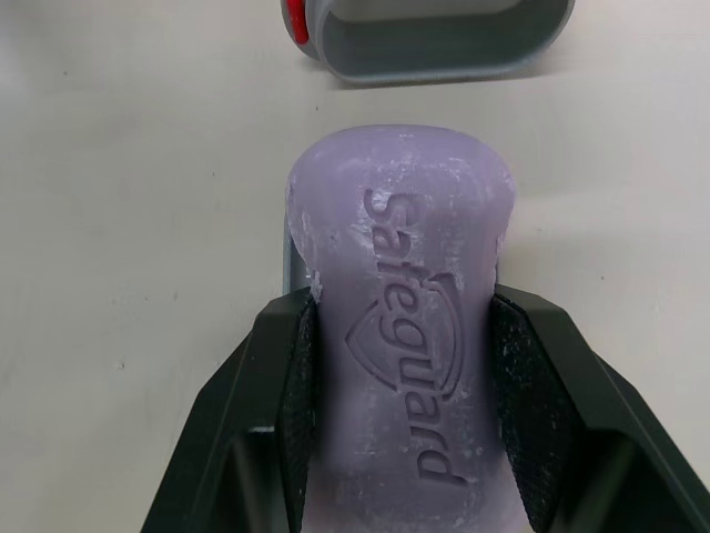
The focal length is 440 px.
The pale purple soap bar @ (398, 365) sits 7.9 centimeters from the camera.
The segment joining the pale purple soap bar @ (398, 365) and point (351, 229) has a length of 2.7 centimeters.
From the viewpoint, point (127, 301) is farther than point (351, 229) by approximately 3.3 centimeters.
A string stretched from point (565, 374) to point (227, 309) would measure 8.1 centimeters.
